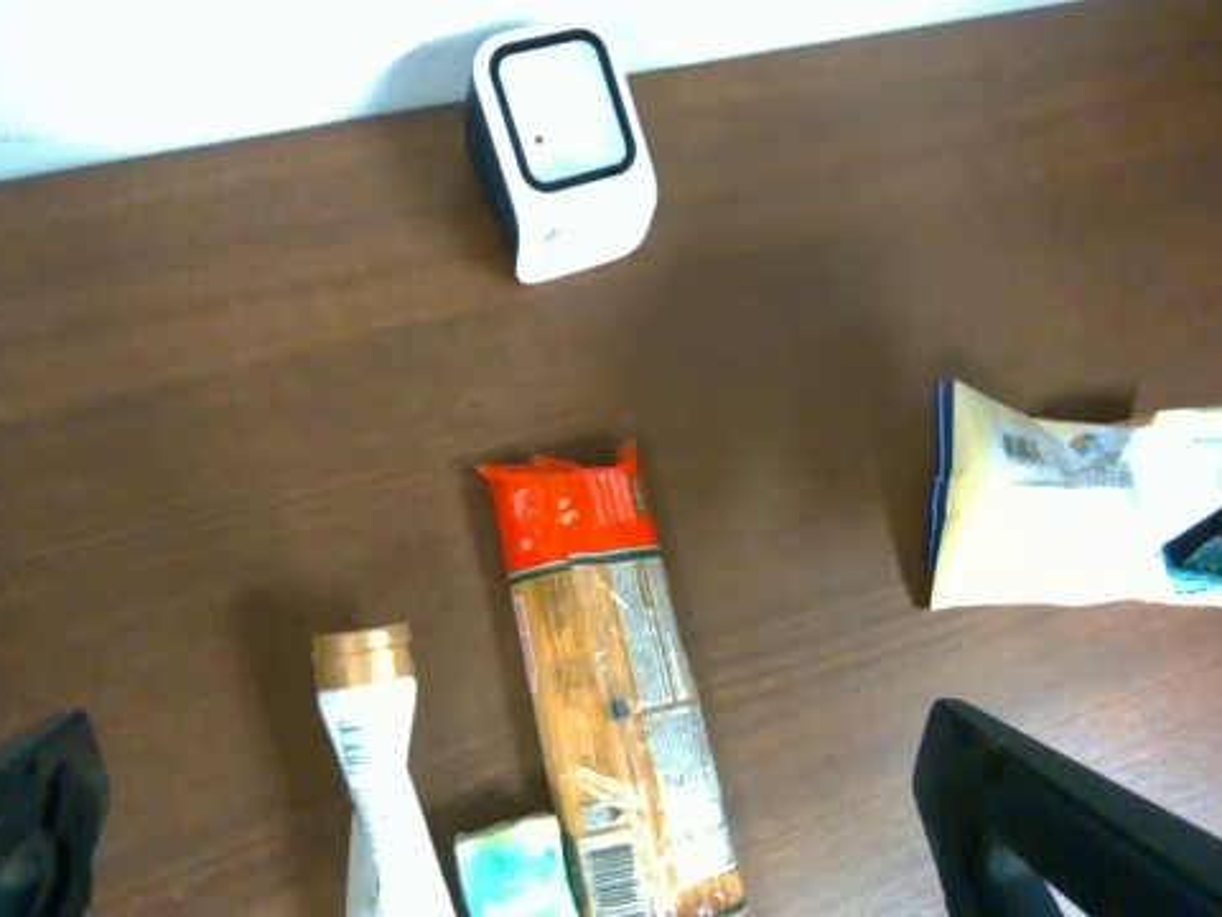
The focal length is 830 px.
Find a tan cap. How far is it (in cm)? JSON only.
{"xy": [357, 658], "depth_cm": 38.7}
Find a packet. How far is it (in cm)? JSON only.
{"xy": [607, 666], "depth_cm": 41.9}
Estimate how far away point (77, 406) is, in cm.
45.6
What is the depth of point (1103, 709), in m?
0.50
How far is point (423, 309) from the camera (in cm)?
50.5
